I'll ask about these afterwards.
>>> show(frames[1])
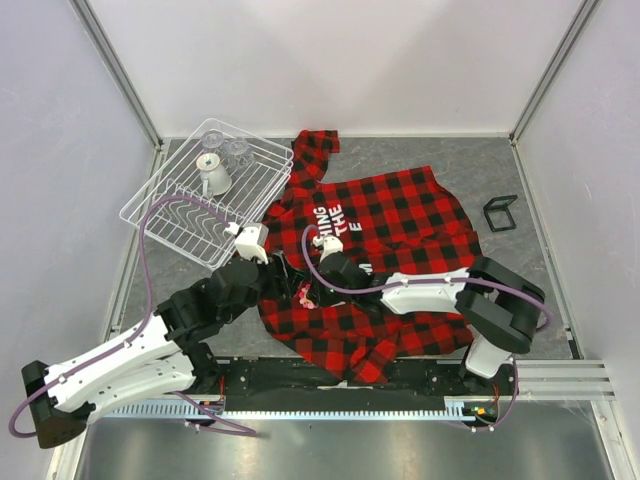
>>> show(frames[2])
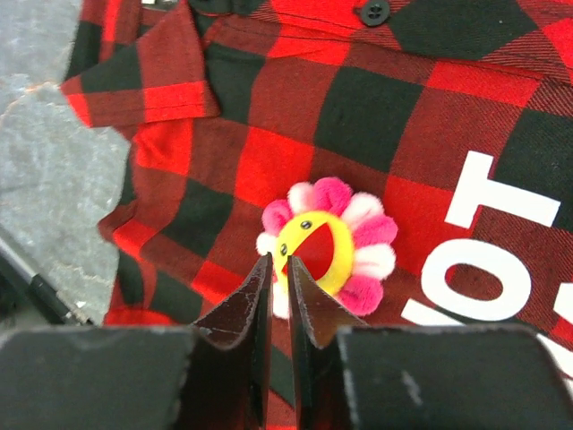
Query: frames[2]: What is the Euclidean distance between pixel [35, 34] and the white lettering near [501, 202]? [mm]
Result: 323 mm
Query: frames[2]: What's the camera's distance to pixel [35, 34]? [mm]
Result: 257 mm
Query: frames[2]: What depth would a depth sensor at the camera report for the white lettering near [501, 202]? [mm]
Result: 137 mm
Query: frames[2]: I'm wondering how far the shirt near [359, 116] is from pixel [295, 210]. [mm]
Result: 51 mm
